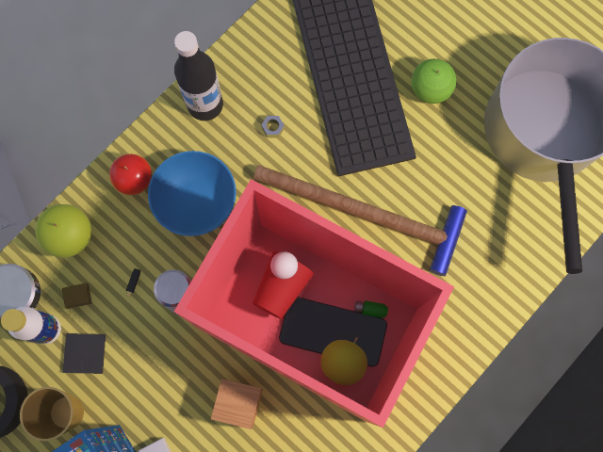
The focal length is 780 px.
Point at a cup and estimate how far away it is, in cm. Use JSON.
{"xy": [280, 290], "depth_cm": 115.7}
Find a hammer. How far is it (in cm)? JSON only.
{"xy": [377, 215], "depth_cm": 122.5}
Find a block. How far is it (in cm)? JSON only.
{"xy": [76, 296], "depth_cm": 120.3}
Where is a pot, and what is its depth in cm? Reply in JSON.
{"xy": [550, 121], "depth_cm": 128.3}
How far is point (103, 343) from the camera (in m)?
1.199
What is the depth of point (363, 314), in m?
1.197
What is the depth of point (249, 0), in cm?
231.7
